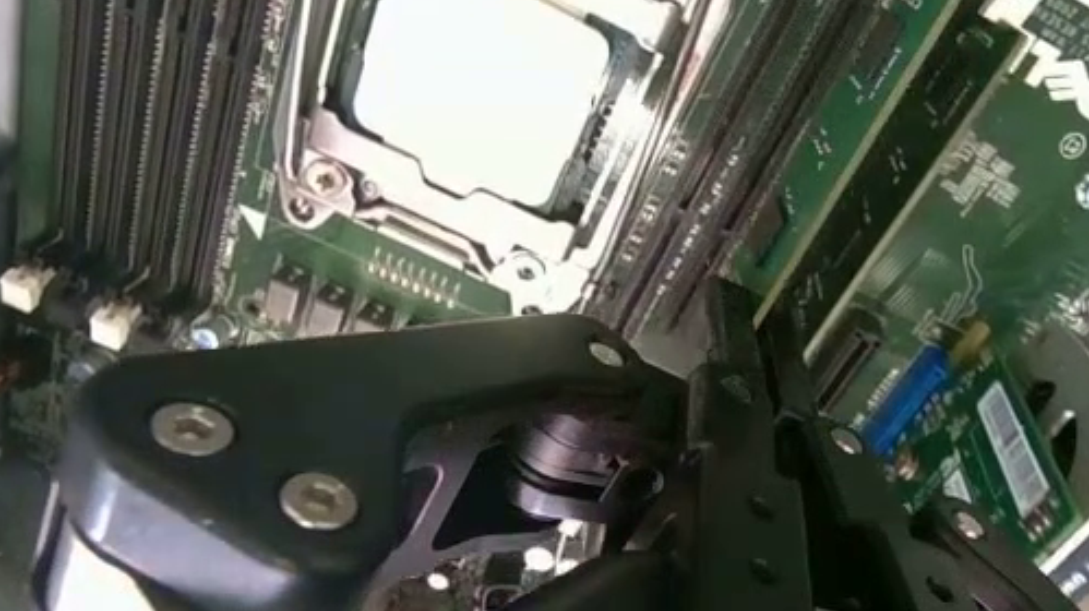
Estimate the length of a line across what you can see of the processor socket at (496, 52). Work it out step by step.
Actual span ≈ 6.9 cm
Opposite edges: (337, 0), (681, 113)
Span in pixels = √((681 - 337)² + (113 - 0)²) = 362 px
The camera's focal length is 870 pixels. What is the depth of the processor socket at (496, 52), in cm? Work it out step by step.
Distance = focal length × actual span / span in pixels = 870 × 6.9 / 362 = 16.6 cm
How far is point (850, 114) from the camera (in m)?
0.157
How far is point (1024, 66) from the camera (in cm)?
16.4
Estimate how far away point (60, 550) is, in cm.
7.4
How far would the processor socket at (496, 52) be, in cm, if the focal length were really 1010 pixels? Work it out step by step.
Distance = focal length × actual span / span in pixels = 1010 × 6.9 / 362 = 19.3 cm
